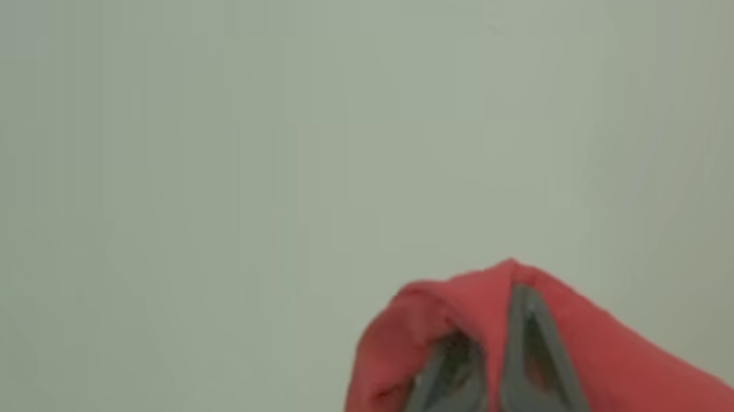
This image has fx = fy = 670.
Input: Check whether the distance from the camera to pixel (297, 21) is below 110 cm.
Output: Yes.
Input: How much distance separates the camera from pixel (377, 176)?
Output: Pixel (377, 176) sits about 51.4 cm away.
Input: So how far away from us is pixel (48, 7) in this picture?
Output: 41.9 cm.
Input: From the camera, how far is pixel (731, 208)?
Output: 70.0 cm or so.
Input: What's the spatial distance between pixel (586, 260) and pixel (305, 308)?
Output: Estimated: 28.0 cm.
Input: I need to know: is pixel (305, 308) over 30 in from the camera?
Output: No.
